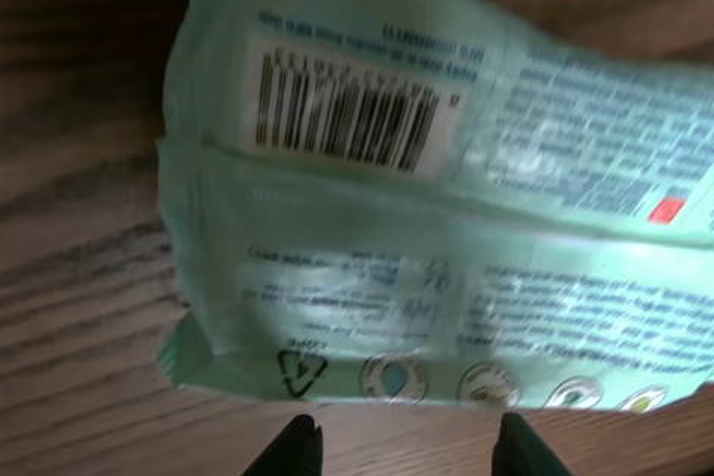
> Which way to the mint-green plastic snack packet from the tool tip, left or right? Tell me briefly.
right
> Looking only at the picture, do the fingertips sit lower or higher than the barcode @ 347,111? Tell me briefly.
The fingertips are lower in the picture.
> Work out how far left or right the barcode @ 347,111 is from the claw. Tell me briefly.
Estimate: 6 millimetres to the left.
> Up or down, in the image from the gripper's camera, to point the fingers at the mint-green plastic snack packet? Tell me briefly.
Nudge it up.
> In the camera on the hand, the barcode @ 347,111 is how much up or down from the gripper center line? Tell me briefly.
62 millimetres up in the wrist view.
